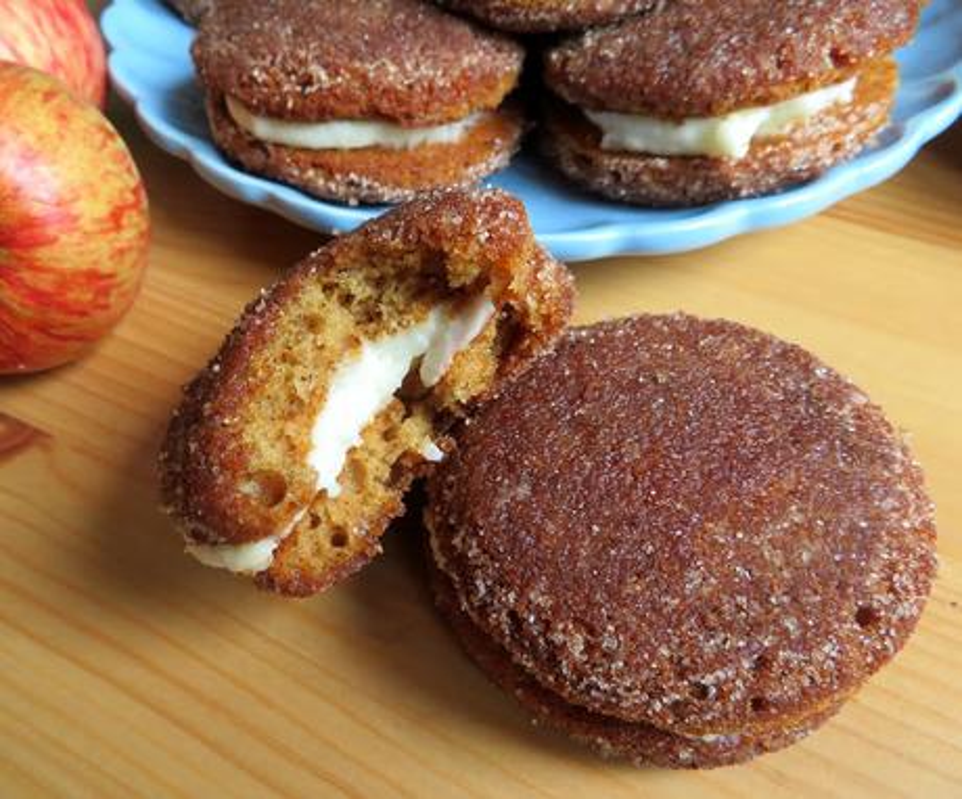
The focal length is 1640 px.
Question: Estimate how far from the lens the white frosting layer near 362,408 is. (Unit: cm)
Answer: Looking through the camera, the white frosting layer near 362,408 is about 25.1 cm away.

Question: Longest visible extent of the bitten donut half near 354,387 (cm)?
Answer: Measured along its longest side, the bitten donut half near 354,387 is about 7.1 cm.

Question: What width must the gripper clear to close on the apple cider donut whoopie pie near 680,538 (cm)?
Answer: Width-wise, the apple cider donut whoopie pie near 680,538 comes in at 7.1 cm.

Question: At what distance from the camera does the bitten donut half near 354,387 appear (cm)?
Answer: The bitten donut half near 354,387 lies at roughly 25.1 cm from the camera.

